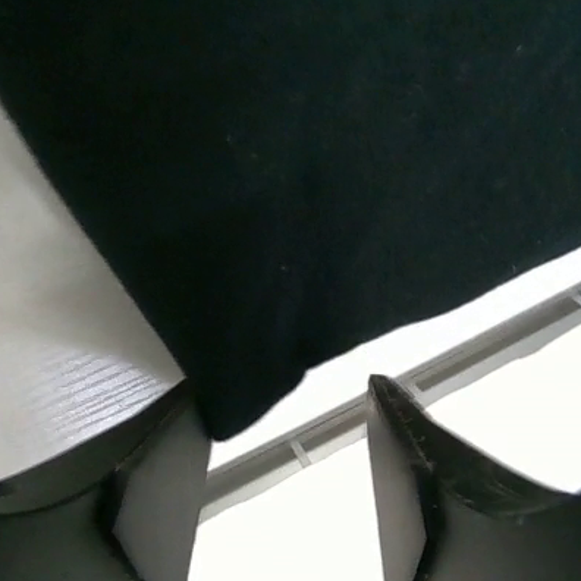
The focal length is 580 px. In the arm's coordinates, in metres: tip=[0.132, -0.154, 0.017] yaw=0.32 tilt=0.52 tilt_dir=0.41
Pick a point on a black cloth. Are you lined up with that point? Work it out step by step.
Black cloth: at (308, 154)
Going straight down, the gripper lands at: (281, 375)
Error right in the image: about 0.009 m
Error up in the image: about 0.063 m
Image right, in the arm's axes = (cos(yaw), sin(yaw)) = (cos(0.32), sin(0.32)) = (0.949, 0.315)
Image up, in the arm's axes = (-sin(yaw), cos(yaw)) = (-0.315, 0.949)
Move = error right * image right + error up * image up = 0.009 * (0.949, 0.315) + 0.063 * (-0.315, 0.949) = (-0.011, 0.063) m
New position = tip + move = (0.132, -0.154) + (-0.011, 0.063) = (0.121, -0.091) m
Distance to move = sqrt((-0.011)^2 + 0.063^2) = 0.064 m
Lined up (within 0.02 m)? 0.064 >= 0.02, so no
